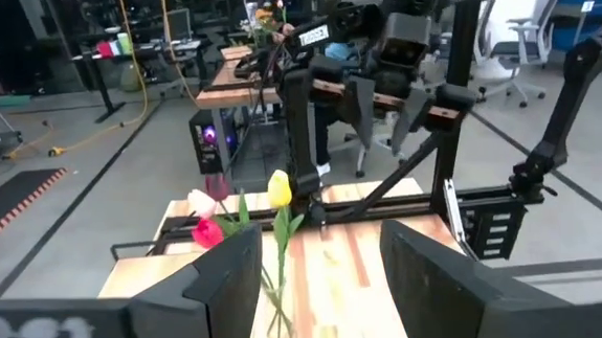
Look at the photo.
Which is closer to the camera if you compare the spot at pixel (347, 166) and the spot at pixel (349, 325)?
That would be the spot at pixel (349, 325).
Which lies at a shorter distance from the camera: the spot at pixel (1, 66) or the spot at pixel (569, 206)?
The spot at pixel (569, 206), by the look of it.
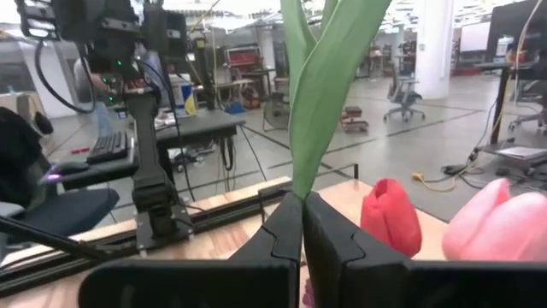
Which is closer to the camera if you compare the spot at pixel (57, 263) and the spot at pixel (72, 170)?
That would be the spot at pixel (57, 263).
Which lies at a shorter distance from the camera: the spot at pixel (454, 196) or the spot at pixel (132, 168)?
The spot at pixel (132, 168), by the look of it.
